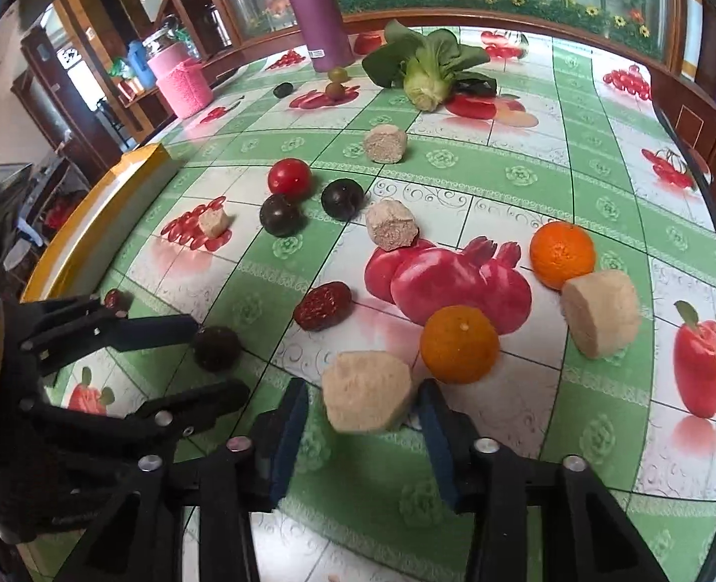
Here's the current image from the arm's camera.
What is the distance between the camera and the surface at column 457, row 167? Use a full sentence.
The surface at column 457, row 167 appears at a camera distance of 19.4 centimeters.
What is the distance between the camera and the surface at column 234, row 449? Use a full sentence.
The surface at column 234, row 449 appears at a camera distance of 7.2 centimeters.
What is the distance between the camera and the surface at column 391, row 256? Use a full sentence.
The surface at column 391, row 256 appears at a camera distance of 16.6 centimeters.
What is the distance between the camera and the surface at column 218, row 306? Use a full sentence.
The surface at column 218, row 306 appears at a camera distance of 17.5 centimeters.
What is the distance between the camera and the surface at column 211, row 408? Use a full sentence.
The surface at column 211, row 408 appears at a camera distance of 11.4 centimeters.
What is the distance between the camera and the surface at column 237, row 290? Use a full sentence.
The surface at column 237, row 290 appears at a camera distance of 17.8 centimeters.
